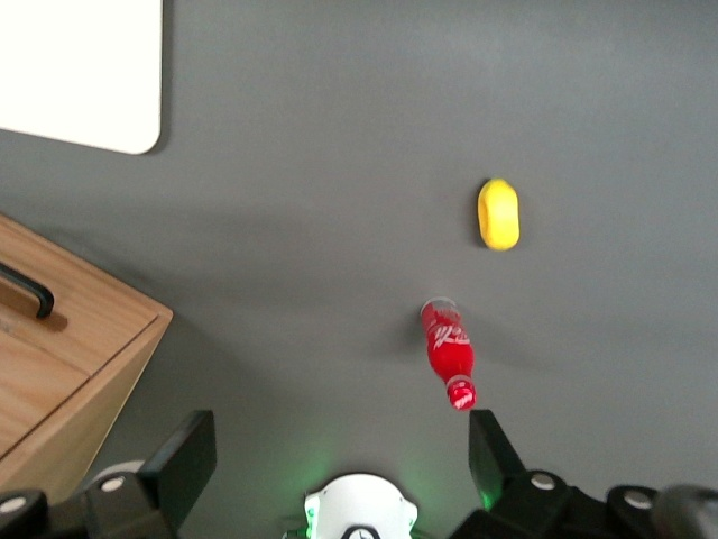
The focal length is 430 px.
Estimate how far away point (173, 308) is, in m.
0.60
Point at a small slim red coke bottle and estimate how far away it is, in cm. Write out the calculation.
Location: (450, 350)
Edge pixels: (430, 359), (471, 348)
Span in pixels = sqrt((471 - 430)^2 + (359 - 348)^2) = 42 px
Physical span ≈ 4.8 cm
Distance from the camera = focal length * physical span / span in pixels = 430 * 4.8 / 42 = 49.1 cm
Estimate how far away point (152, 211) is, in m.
0.55
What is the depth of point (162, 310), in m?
0.59
